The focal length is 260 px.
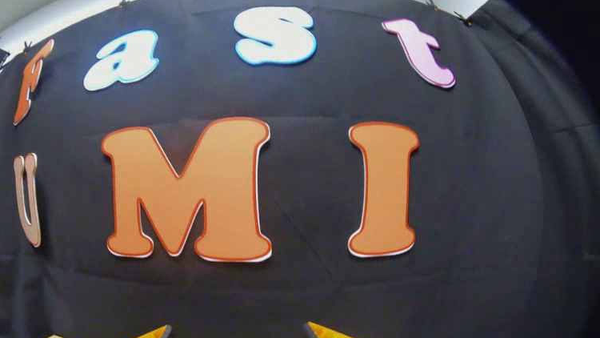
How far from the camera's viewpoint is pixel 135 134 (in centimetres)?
46.7

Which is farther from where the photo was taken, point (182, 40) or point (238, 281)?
point (182, 40)

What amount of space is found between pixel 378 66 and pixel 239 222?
0.52 metres

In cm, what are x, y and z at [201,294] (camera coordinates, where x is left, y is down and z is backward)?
(18.8, 28.2, -42.5)

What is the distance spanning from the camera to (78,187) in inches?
17.12

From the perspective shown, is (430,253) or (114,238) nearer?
(114,238)

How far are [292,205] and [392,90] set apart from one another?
0.39m

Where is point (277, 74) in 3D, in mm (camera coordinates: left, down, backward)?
(37, -237, -530)

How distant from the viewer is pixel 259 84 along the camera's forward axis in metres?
0.52

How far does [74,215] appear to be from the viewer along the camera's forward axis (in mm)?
419

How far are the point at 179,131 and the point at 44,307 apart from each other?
714 mm

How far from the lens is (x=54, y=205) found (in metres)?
0.41

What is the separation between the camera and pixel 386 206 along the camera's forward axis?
0.50 metres

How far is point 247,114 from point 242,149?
84 mm

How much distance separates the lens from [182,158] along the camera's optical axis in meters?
0.47

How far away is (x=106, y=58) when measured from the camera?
0.52 meters

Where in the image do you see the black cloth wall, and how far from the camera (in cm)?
(230,298), 43.2 cm
